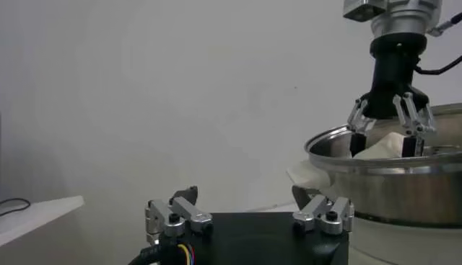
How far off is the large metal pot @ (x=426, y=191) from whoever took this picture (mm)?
224 millimetres from the camera.
